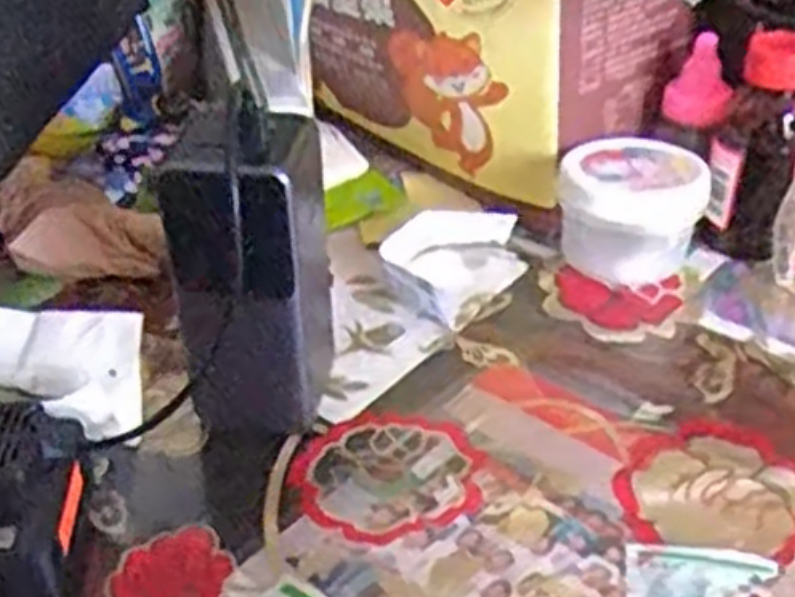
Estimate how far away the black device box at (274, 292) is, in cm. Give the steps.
Edge pixels: (244, 102), (272, 439)
True size ≈ 13.5 cm
Size in the image = √((272 - 244)² + (439 - 102)²) = 338 px
Focal length ≈ 1080 px
Depth = focal length × true size / size in the image = 1080 × 13.5 / 338 = 43.1 cm
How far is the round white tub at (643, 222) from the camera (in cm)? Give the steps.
Edge pixels: (557, 200), (709, 200)
True size ≈ 7.5 cm
Size in the image = 709 - 557 = 152 px
Depth = focal length × true size / size in the image = 1080 × 7.5 / 152 = 53.3 cm
